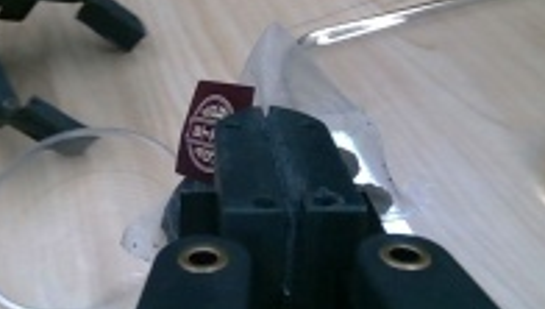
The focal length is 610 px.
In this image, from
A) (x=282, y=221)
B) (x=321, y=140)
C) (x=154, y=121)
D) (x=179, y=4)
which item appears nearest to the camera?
(x=282, y=221)

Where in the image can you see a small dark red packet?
(209, 126)

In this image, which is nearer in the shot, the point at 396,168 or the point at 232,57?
the point at 396,168

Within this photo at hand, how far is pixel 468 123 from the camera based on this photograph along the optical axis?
320 mm

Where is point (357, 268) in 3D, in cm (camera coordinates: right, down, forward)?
(1.0, 1.3, 7.4)

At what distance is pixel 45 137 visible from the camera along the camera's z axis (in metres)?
0.300

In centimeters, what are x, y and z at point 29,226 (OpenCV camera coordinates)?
(-11.9, 3.5, 28.8)

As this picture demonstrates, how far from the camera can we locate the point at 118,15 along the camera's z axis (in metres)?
0.345

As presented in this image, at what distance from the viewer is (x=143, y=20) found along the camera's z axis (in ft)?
1.241

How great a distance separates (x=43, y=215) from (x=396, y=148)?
179mm

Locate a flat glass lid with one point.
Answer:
[515,240]

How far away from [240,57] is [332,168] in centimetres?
27.0

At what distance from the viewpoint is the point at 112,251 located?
11.01 inches

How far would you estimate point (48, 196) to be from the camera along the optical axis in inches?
11.79

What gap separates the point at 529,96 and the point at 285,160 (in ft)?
0.887

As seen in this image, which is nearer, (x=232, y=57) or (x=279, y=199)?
(x=279, y=199)

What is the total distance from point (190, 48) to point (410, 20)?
13.3cm

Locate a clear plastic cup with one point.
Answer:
[54,224]

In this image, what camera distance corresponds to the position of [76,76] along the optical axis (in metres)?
0.351

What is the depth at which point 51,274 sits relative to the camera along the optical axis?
0.274m
